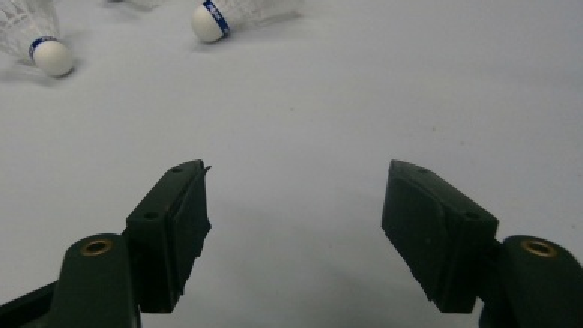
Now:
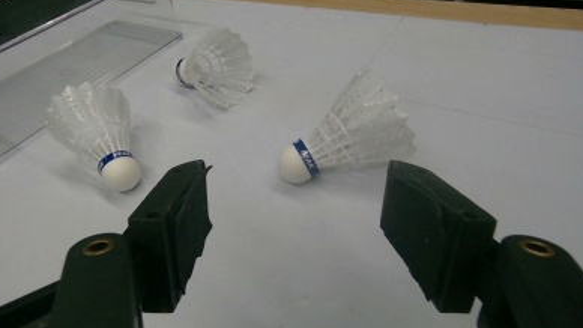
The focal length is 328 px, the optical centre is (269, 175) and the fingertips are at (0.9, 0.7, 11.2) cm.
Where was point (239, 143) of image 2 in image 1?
[163, 29]
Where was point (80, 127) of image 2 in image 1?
[6, 21]
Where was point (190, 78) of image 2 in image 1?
out of view
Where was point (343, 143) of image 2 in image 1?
[244, 3]
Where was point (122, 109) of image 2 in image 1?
[45, 1]
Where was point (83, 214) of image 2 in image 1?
[24, 101]
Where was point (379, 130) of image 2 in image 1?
out of view
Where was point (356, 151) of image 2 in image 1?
[257, 6]
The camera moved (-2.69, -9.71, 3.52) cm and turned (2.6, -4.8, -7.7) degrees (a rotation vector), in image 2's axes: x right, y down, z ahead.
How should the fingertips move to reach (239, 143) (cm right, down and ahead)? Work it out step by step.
In image 1: (163, 29)
Lens distortion: small
Corrected for the turn = (163, 29) rotated by (-2.6, 4.8, 7.7) degrees = (213, 39)
Shift in y = 39 - 143 = -104 px
Pixels from centre = 39 - 175 = -136 px
Depth = (focal length · move down - pixels from centre · move ahead) / shift = (328 · (-9.71) - (-136) · 3.52) / (-104) = (-3184.88 - (-478.72)) / (-104) = -2706.16 / (-104) = 26.0 cm
Right of the camera = (x - centre x) · depth / focal length = (239 - 269) · 26.0 / 328 = -2.4 cm
Down from the camera = (y - centre y) · depth / focal length = (143 - 175) · 26.0 / 328 = -2.5 cm
Offset = (right, down, depth) - fingertips = (-2.4, -2.5, 26.0) - (0.9, 0.7, 11.2) = (-3.3, -3.2, 14.8) cm
If I closed now, would that point be between the fingertips? no
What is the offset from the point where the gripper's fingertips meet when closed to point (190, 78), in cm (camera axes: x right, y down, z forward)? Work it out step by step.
In image 1: out of view, so can't triangulate
Depth ≈ 30.4 cm
Right of the camera = (x - centre x) · depth / focal length = (190 - 269) · 30.4 / 328 = -7.3 cm
Down from the camera = (y - centre y) · depth / focal length = (78 - 175) · 30.4 / 328 = -9.0 cm
Offset = (right, down, depth) - fingertips = (-7.3, -9.0, 30.4) - (0.9, 0.7, 11.2) = (-8.2, -9.7, 19.2) cm
If I closed now, would that point be between the fingertips? no
